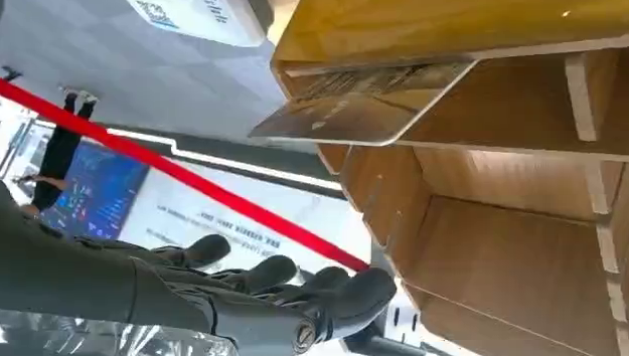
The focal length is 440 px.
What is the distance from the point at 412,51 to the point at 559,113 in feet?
0.136

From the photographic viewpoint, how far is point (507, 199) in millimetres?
215

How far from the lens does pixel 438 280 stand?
0.224 metres

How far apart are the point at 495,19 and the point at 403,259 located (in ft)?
0.498

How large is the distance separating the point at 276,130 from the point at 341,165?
0.077 metres

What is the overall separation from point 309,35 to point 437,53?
0.179 ft

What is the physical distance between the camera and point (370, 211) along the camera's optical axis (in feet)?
0.703

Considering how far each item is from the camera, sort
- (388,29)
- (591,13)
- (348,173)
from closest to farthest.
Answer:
1. (591,13)
2. (388,29)
3. (348,173)

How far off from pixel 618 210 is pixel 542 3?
0.215 ft

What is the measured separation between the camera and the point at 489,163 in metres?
0.203

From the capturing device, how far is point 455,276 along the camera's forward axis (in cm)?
22.0

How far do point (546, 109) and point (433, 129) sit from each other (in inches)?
1.26

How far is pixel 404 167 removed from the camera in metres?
0.227

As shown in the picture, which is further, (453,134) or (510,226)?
(510,226)

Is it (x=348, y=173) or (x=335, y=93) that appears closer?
(x=335, y=93)

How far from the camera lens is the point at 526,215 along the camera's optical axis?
21.2 centimetres

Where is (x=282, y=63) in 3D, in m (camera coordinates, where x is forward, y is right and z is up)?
(0.160, -0.012, 0.042)

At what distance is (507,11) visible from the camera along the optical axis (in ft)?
0.341

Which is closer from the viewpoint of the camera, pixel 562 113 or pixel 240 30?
pixel 562 113

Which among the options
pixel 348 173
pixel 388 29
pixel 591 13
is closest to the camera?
pixel 591 13

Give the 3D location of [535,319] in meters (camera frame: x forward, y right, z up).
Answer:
(0.191, 0.092, -0.059)

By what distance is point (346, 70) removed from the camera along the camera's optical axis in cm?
14.2

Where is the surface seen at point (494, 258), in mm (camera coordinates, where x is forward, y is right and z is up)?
(212, 84, -38)
